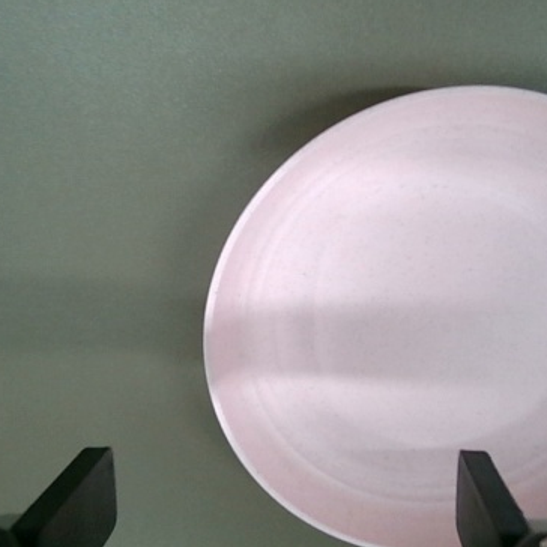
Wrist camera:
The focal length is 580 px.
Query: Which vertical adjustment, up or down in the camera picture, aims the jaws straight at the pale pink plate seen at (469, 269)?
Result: up
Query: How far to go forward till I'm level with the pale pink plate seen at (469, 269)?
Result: 8.7 cm
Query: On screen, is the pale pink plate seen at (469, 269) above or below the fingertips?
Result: above
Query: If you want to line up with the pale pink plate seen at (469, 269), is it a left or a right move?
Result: right
